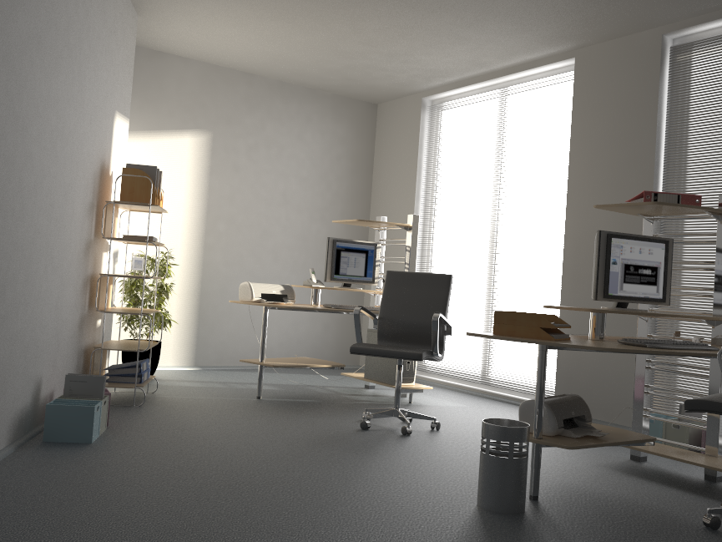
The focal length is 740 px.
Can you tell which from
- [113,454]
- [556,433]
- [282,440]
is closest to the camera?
[556,433]

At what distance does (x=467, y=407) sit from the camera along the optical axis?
5986 millimetres

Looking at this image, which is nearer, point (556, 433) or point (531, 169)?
point (556, 433)

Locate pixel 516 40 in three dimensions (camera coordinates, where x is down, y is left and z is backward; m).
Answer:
(-1.87, -1.26, -5.96)

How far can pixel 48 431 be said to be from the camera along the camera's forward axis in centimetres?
388

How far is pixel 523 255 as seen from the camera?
648cm

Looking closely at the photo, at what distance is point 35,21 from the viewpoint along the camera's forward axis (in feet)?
11.6

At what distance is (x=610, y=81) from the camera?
18.9 feet

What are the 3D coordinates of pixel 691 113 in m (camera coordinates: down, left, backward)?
(-1.12, -2.36, -5.25)

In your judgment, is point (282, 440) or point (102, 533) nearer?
point (102, 533)

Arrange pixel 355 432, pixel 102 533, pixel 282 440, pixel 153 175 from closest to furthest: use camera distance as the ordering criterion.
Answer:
pixel 102 533 → pixel 282 440 → pixel 355 432 → pixel 153 175

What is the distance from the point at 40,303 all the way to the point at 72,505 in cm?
145

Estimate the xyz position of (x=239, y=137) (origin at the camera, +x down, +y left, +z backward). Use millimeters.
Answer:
(-1343, 1225, -7429)

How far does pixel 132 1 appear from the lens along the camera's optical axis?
5.71m

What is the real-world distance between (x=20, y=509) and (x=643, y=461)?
132 inches

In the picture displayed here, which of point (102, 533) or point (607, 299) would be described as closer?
point (102, 533)

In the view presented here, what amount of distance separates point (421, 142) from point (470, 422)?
3440 mm

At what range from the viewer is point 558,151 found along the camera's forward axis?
6.39 m

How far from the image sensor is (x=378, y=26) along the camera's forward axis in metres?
5.86

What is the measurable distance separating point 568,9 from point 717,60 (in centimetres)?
109

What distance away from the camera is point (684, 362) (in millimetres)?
5177

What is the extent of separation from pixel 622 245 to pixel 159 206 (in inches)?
121

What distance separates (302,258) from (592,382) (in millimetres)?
3382
